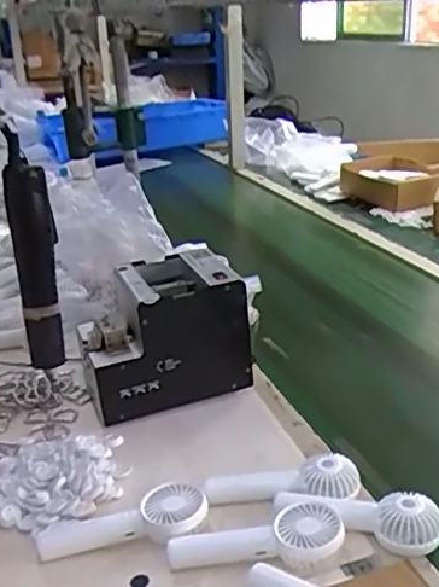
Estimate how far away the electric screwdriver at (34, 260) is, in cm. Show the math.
Opposite edges: (14, 131), (53, 367)
Physical size across the view ~ 22.7 cm
Apparent size = sqrt((53 - 14)**2 + (367 - 131)**2) = 239 px
Focal length ~ 690 px
Depth = focal length * physical size / apparent size = 690 * 22.7 / 239 = 65.5 cm
